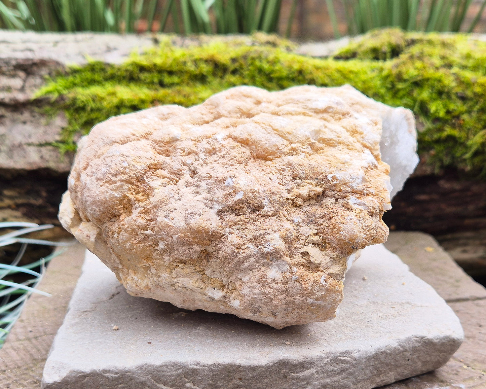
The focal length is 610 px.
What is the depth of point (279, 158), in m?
0.274
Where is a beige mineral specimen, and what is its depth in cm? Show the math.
Pixel: (236, 200)
Endpoints: (59, 214), (389, 187)
Size in the image = √((389 − 59)² + (214 − 187)²) = 331 px
Actual size ≈ 14.5 cm
Depth = focal length × actual size ÷ size in the image = 610 × 14.5 ÷ 331 = 26.7 cm
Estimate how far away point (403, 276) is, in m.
0.331
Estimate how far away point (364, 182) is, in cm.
26.7
